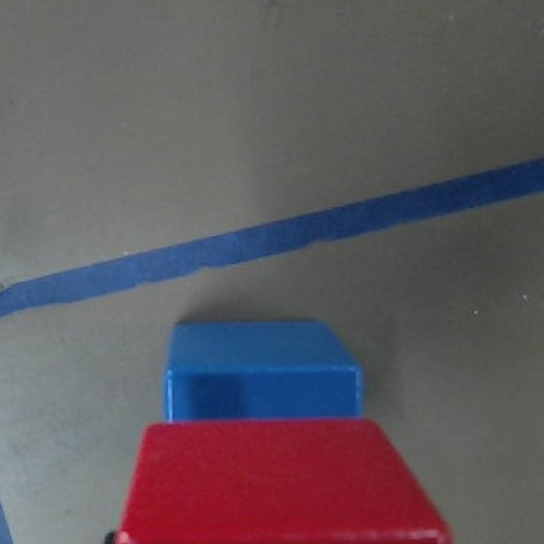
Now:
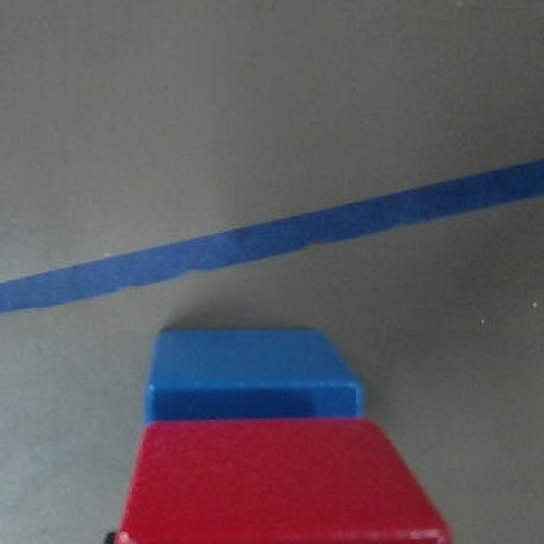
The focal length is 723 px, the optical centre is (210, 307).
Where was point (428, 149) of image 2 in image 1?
[423, 153]
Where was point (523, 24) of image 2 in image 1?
[510, 36]
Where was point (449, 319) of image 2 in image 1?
[445, 310]
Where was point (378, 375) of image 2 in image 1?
[379, 363]
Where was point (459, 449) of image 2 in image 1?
[455, 433]
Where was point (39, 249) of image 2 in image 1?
[63, 248]
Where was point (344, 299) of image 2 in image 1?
[346, 292]
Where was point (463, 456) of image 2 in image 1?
[460, 439]
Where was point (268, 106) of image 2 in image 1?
[274, 114]
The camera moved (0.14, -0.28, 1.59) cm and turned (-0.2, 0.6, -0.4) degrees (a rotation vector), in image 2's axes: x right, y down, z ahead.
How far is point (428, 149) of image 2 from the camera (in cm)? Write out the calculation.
In image 1: (423, 153)
Lens distortion: small
With the camera's turn undone = (423, 153) rotated by (0.2, -0.6, 0.4) degrees = (416, 152)
Disparity in x = 416 - 428 = -12 px
Pixels from centre = 416 - 210 = 206 px
Depth = (focal length * move right - pixels from centre * move ahead) / disparity = (723 * 0.14 - 206 * 1.59) / (-12) = (101.22 - 327.54) / (-12) = -226.32 / (-12) = 18.9 cm
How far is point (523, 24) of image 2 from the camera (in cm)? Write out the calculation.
In image 1: (510, 36)
Lens distortion: small
With the camera's turn undone = (510, 36) rotated by (0.2, -0.6, 0.4) degrees = (503, 36)
Disparity in x = 503 - 523 = -20 px
Pixels from centre = 503 - 210 = 293 px
Depth = (focal length * move right - pixels from centre * move ahead) / disparity = (723 * 0.14 - 293 * 1.59) / (-20) = (101.22 - 465.87) / (-20) = -364.65 / (-20) = 18.2 cm
